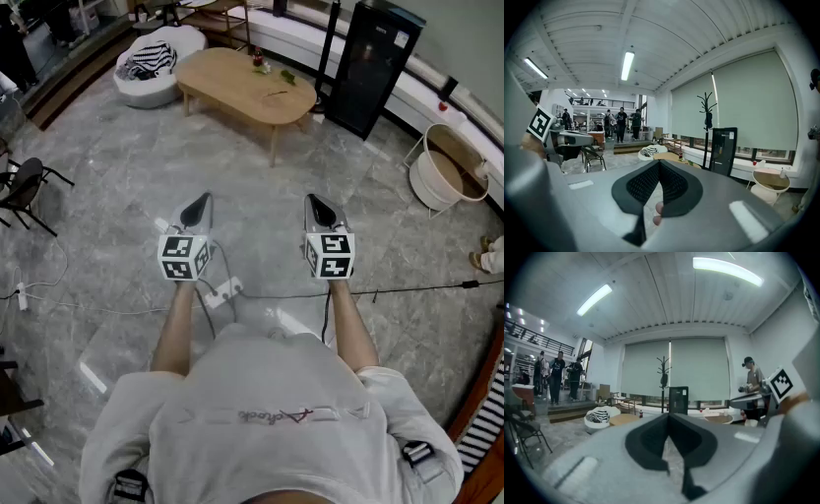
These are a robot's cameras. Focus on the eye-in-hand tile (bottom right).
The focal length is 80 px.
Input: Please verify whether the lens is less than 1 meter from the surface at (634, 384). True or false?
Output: False.
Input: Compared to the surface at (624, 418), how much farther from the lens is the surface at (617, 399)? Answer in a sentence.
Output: The surface at (617, 399) is more remote from the camera than the surface at (624, 418) by 0.58 meters.
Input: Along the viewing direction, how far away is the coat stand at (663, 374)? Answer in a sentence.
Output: The coat stand at (663, 374) appears at a camera distance of 1.58 meters.
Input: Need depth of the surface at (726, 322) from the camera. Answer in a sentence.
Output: The camera sees the surface at (726, 322) at a depth of 1.41 meters.
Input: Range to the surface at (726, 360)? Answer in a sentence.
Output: From the viewpoint of this photo, the surface at (726, 360) is 1.69 meters away.
